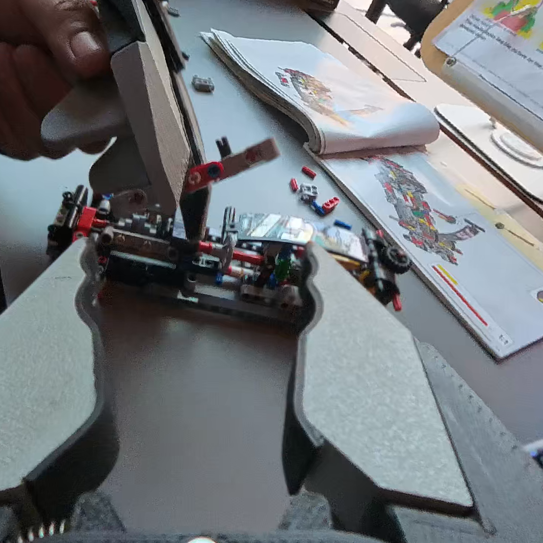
Question: I want the one farther from the camera, the point at [537, 145] or the point at [49, 508].
Answer: point at [537, 145]

Question: When you look at this photo, can you tell me which of the two, the point at [171, 20] or the point at [272, 291], is positioned farther away from the camera that took it?
Answer: point at [171, 20]

Question: How much is the distance from the point at [256, 45] to the point at [228, 165]? In m, please. Just the number.
Answer: 0.518

Question: What's the as-the-crow-flies distance from the point at [442, 109] to the point at [272, 291]? In m, please. Just the number.
Answer: 0.533

Question: Distance from the point at [171, 20] to the point at [49, 508]? In m, please. Just the number.
Answer: 0.647

Question: Can you tell how far the point at [228, 165] is from the camera? In m, please. Just the number.
Answer: 0.161

Question: Tell me the distance from the camera to the point at [256, 45]. In m, please. Just the number.
Answer: 0.597

Question: is the point at [442, 109] further away than 1.2m from cam
Write 1 for yes and 0 for no.
Answer: 0

